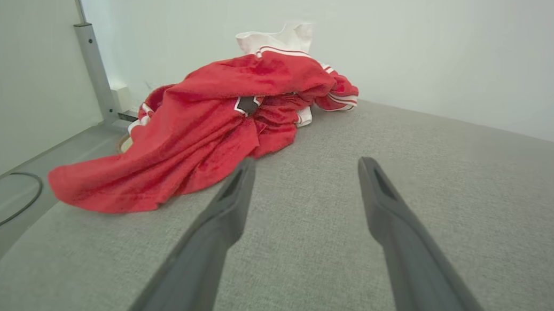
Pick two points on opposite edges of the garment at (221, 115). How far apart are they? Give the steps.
Actual size ≈ 29.8 cm
Edges: (67, 203), (316, 61)
Size in the image = √((316 - 67)² + (203 - 61)²) = 287 px
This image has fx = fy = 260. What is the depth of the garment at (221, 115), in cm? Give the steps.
Distance = focal length × actual size / size in the image = 260 × 29.8 / 287 = 27.0 cm
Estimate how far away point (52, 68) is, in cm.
70.3
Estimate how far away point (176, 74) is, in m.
0.837
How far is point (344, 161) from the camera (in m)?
0.306
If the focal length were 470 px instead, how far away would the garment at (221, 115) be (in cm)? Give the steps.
Distance = focal length × actual size / size in the image = 470 × 29.8 / 287 = 48.8 cm
